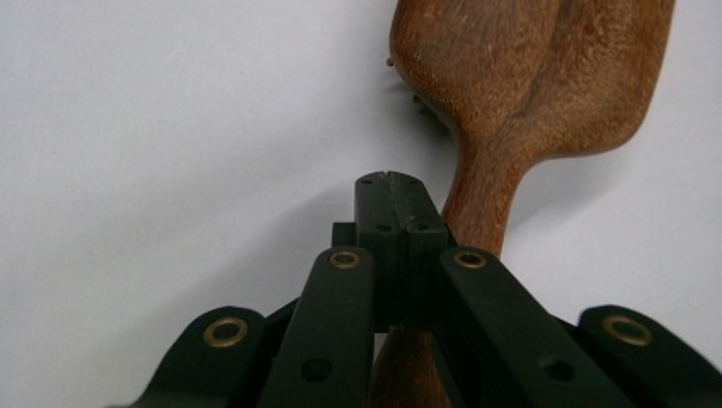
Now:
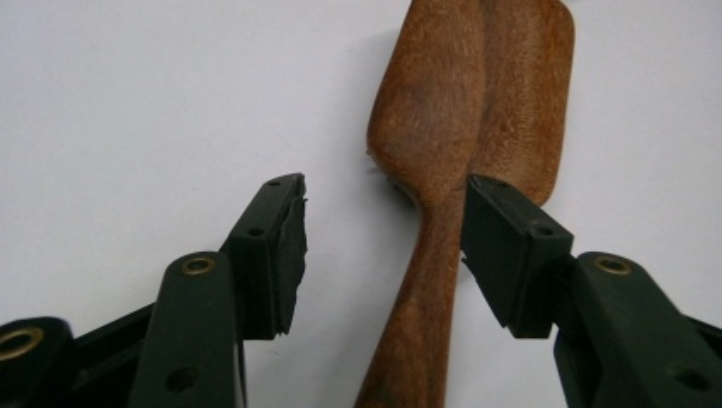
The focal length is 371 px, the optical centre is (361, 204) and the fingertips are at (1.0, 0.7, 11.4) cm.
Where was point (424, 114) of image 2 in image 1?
[476, 4]
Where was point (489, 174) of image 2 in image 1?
[562, 96]
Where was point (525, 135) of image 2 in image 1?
[618, 40]
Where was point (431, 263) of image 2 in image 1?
[473, 217]
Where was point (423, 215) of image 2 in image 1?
[463, 149]
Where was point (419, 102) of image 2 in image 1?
out of view
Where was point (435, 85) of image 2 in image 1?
out of view
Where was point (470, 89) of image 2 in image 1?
out of view
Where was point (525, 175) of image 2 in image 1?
[611, 100]
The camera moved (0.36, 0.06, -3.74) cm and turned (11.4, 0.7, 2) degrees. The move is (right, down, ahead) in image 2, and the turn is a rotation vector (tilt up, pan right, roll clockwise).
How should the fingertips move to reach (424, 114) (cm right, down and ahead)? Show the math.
In image 1: (476, 4)
Lens distortion: small
With the camera's turn undone = (476, 4) rotated by (-11.4, -0.7, -2) degrees = (457, 88)
Shift in x = 457 − 424 = 33 px
Pixels from centre = 457 − 361 = 96 px
Depth = (focal length × move right − pixels from centre × move ahead) ÷ shift = (371 × 0.36 − 96 × (-3.74)) ÷ 33 = (133.56 − (-359.04)) ÷ 33 = 492.6 ÷ 33 = 14.9 cm
Right of the camera = (x − centre x) × depth ÷ focal length = (424 − 361) × 14.9 ÷ 371 = 2.5 cm
Down from the camera = (y − centre y) × depth ÷ focal length = (114 − 204) × 14.9 ÷ 371 = -3.6 cm
Offset = (right, down, depth) − fingertips = (2.5, -3.6, 14.9) − (1.0, 0.7, 11.4) = (1.5, -4.3, 3.5) cm
Is that point where the fingertips would close? no
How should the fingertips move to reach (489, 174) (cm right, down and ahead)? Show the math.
In image 1: (562, 96)
Lens distortion: small
With the camera's turn undone = (562, 96) rotated by (-11.4, -0.7, -2) degrees = (546, 167)
Shift in x = 546 − 489 = 57 px
Pixels from centre = 546 − 361 = 185 px
Depth = (focal length × move right − pixels from centre × move ahead) ÷ shift = (371 × 0.36 − 185 × (-3.74)) ÷ 57 = (133.56 − (-691.9)) ÷ 57 = 825.46 ÷ 57 = 14.5 cm
Right of the camera = (x − centre x) × depth ÷ focal length = (489 − 361) × 14.5 ÷ 371 = 5.0 cm
Down from the camera = (y − centre y) × depth ÷ focal length = (174 − 204) × 14.5 ÷ 371 = -1.2 cm
Offset = (right, down, depth) − fingertips = (5.0, -1.2, 14.5) − (1.0, 0.7, 11.4) = (4.0, -1.9, 3.1) cm
Is that point where the fingertips would close? no
